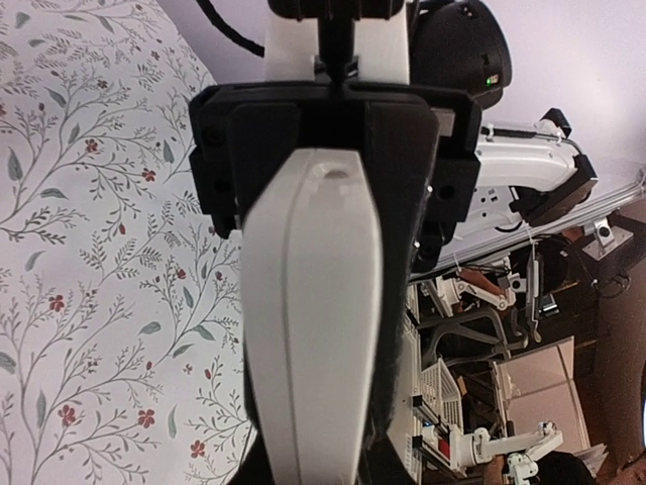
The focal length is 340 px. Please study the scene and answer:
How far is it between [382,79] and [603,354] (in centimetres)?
611.7

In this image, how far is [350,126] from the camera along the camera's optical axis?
0.304ft

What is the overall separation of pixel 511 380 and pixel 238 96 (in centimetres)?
400.4

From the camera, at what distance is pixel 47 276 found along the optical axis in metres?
0.215

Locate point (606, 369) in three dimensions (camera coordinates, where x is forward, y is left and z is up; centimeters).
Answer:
(377.8, -442.5, -203.7)

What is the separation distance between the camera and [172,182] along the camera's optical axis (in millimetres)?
375

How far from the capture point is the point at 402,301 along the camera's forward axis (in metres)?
0.063

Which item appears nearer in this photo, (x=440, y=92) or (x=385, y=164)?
(x=385, y=164)

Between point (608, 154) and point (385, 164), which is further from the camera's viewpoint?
point (608, 154)

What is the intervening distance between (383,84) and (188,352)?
30.6 cm

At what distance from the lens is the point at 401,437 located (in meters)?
0.645

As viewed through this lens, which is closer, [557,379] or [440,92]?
[440,92]

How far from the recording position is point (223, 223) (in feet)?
0.452

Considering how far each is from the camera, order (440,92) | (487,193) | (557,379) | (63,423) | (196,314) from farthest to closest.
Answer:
(557,379), (487,193), (196,314), (63,423), (440,92)

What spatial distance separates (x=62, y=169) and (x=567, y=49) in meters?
0.754

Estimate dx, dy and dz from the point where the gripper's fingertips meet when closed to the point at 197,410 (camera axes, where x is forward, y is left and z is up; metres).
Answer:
(0.200, 0.120, -0.116)

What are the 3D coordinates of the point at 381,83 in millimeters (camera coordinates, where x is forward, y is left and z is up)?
(105, -20, 51)

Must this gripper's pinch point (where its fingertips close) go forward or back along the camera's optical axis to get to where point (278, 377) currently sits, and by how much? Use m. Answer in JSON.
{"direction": "back", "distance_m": 0.047}

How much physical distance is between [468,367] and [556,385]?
3.778ft

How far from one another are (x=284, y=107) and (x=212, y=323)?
31.7 cm

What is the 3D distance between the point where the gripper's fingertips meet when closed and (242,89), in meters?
0.103

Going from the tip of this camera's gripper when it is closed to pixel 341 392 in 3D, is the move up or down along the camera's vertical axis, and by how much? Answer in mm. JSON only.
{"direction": "up", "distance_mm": 31}

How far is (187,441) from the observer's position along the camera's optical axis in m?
0.267

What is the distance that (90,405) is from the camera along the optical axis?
0.677 feet

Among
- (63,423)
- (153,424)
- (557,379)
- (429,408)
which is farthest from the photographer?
(557,379)

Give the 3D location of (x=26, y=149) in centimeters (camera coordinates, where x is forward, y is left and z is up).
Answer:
(22.1, 25.8, 7.8)

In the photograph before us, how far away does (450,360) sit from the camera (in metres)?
1.922
